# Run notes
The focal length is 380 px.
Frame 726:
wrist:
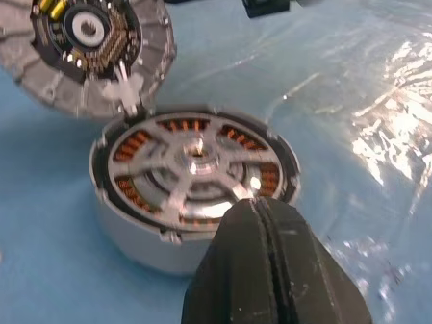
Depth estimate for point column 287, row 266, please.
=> ~6.8 cm
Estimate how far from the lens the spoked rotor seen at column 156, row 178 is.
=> ~16.4 cm
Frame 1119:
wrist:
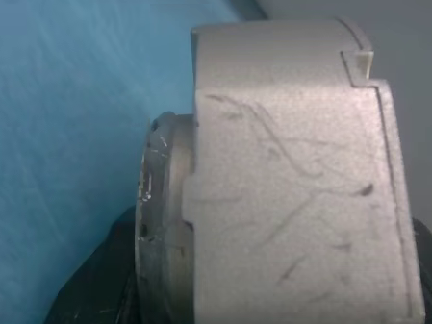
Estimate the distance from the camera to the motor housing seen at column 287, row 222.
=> ~5.7 cm
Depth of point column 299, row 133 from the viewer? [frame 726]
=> ~25.9 cm
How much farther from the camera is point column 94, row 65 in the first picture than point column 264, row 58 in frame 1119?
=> 11.7 cm
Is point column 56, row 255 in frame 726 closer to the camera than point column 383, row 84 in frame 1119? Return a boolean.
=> False
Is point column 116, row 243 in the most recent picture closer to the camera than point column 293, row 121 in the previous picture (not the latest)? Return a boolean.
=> True
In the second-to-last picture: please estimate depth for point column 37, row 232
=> ~16.9 cm
